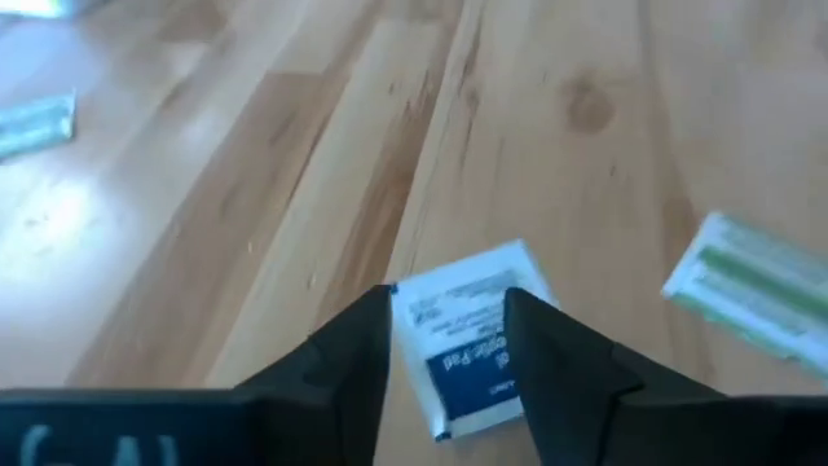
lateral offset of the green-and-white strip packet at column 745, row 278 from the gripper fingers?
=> Something like 0.092 m to the right.
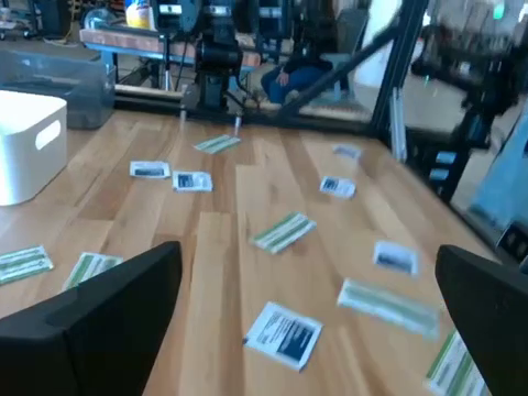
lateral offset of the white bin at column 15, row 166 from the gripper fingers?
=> Something like 0.278 m to the left.
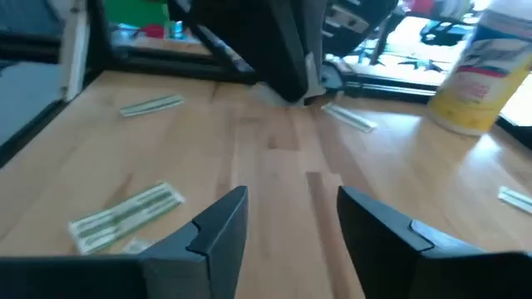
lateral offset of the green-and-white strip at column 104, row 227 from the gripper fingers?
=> Something like 0.155 m to the left.
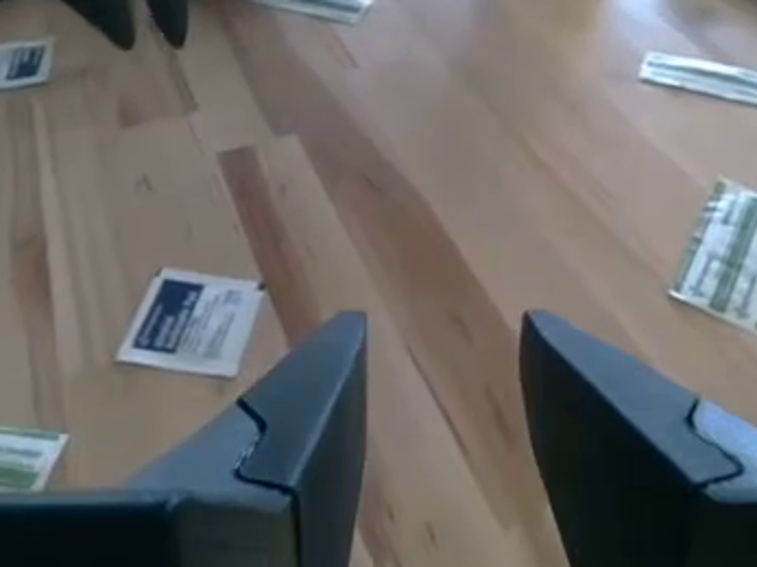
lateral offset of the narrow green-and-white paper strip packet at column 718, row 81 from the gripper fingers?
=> Something like 0.188 m to the right.
